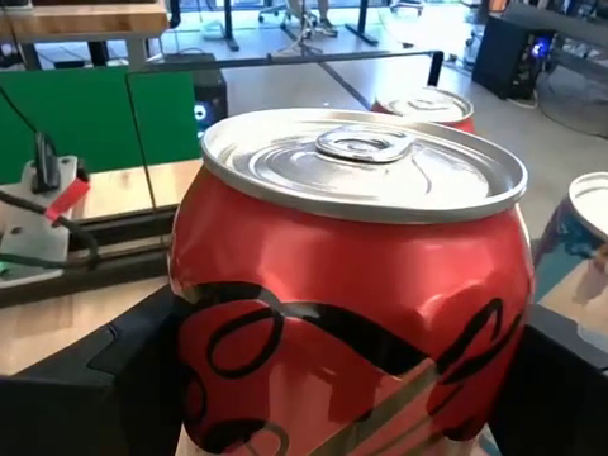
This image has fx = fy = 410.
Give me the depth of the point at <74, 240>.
347 millimetres
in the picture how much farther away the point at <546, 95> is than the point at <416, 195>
2817 millimetres
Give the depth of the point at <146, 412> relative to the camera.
70 millimetres
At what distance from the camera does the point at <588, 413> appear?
62 millimetres
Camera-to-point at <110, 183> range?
452 millimetres
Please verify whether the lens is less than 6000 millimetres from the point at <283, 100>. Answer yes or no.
Yes
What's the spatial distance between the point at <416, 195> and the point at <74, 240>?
352 millimetres
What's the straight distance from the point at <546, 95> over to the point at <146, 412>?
3445 millimetres
